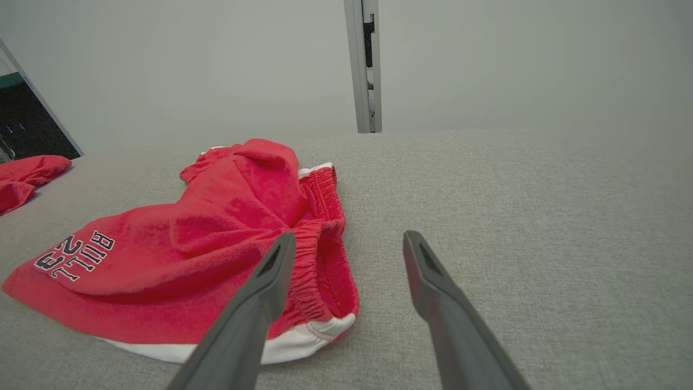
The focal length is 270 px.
Operator: What's the z-distance of the surface at (110, 281) from the camera? Round it.
Robot: about 7 inches
Operator: Between the surface at (202, 14) and the surface at (436, 224), which is nearer the lens?
Robot: the surface at (436, 224)
Operator: Which one is more distant from the lens: the surface at (64, 220) or the surface at (104, 191)?
Robot: the surface at (104, 191)
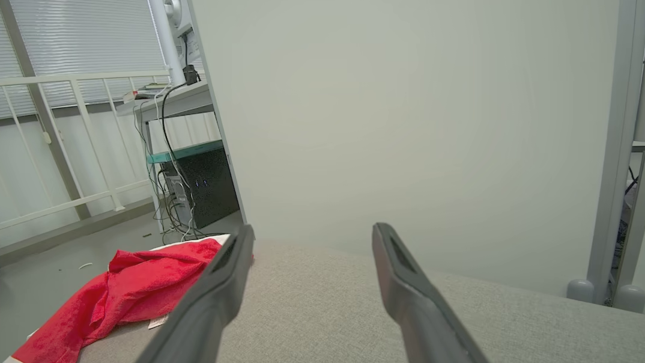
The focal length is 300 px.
Operator: What's the z-distance of the surface at (12, 32) from the camera? Round it.
Robot: about 59 inches
Operator: Between the surface at (534, 160) and the railing near (44, 81), which is nearer the lens?
Robot: the surface at (534, 160)
Operator: Which one is more distant from the lens: the surface at (185, 176) or the surface at (614, 30)?
Robot: the surface at (185, 176)
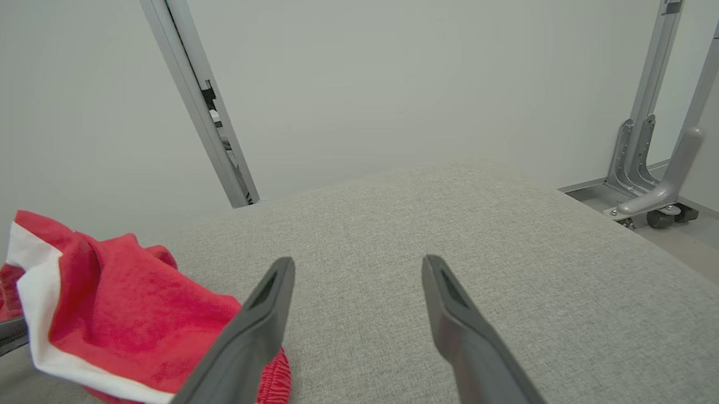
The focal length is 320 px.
Operator: What's the z-distance of the garment near (116, 315) from the camera? Round it.
Robot: about 7 inches
Operator: Between the surface at (316, 197) and the surface at (692, 159), which is nearer the lens?
Robot: the surface at (316, 197)
Operator: Which one is more distant from the lens: the surface at (191, 270) or the surface at (263, 172)?
Robot: the surface at (263, 172)
